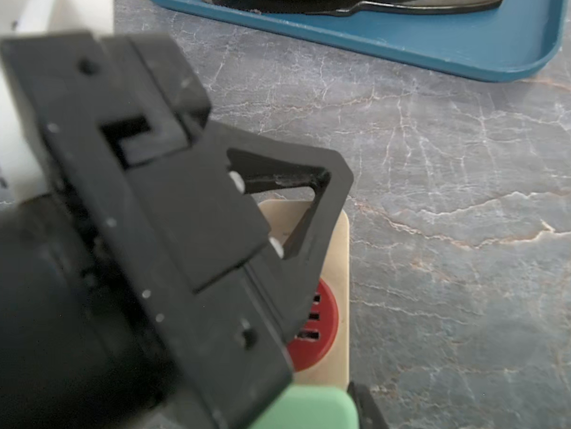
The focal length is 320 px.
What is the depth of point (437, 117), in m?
0.189
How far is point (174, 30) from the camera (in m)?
0.244
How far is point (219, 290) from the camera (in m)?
0.046
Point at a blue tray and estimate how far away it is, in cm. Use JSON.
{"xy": [499, 44], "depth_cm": 20.2}
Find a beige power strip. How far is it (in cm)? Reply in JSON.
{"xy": [328, 372], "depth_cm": 11.7}
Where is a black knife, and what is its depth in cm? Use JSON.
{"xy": [452, 1], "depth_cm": 21.4}
